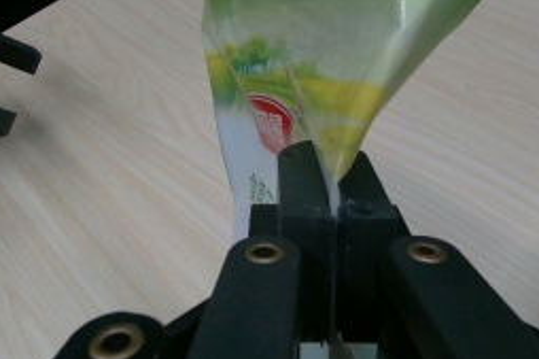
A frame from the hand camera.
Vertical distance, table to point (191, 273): 0 cm
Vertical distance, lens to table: 29 cm
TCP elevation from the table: 20 cm
